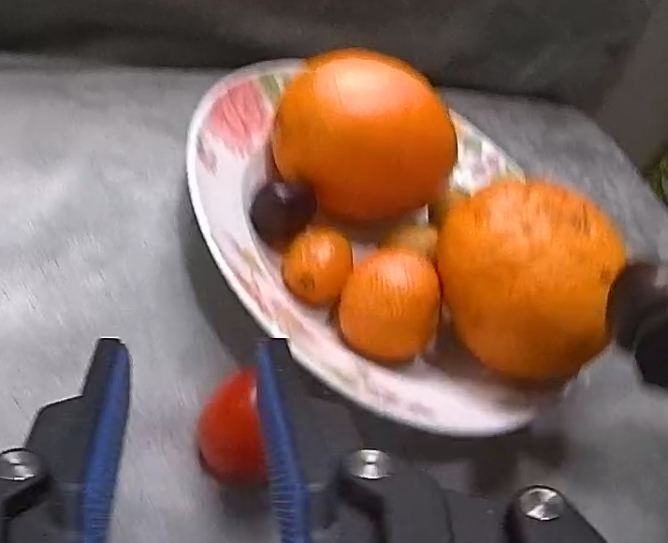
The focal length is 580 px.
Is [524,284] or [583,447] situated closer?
[524,284]

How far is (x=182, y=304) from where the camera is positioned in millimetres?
184

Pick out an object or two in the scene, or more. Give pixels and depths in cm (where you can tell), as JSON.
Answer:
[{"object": "floral plate", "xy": [204, 184], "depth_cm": 18.1}, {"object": "red tomato", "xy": [231, 428]}, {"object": "dark plum", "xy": [282, 207], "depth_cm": 19.9}]

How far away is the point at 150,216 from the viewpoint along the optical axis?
200 millimetres

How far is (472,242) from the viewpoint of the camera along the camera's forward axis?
0.180m

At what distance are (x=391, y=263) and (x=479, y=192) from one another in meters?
0.039

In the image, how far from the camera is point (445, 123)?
0.712 feet

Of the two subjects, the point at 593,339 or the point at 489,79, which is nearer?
the point at 593,339

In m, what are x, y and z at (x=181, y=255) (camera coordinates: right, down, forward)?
(-0.053, -0.005, 0.196)

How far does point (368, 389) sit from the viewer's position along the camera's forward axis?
161mm

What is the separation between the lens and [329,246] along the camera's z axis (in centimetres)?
19.8

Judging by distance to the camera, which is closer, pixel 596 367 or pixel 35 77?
pixel 35 77

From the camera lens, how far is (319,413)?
10.0 cm

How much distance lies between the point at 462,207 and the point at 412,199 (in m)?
0.033

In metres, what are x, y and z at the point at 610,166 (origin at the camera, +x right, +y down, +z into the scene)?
(0.230, -0.077, 0.427)

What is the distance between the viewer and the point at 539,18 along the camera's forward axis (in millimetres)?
375

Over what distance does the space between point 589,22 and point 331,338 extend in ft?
1.213

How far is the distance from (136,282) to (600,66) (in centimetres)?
44.8
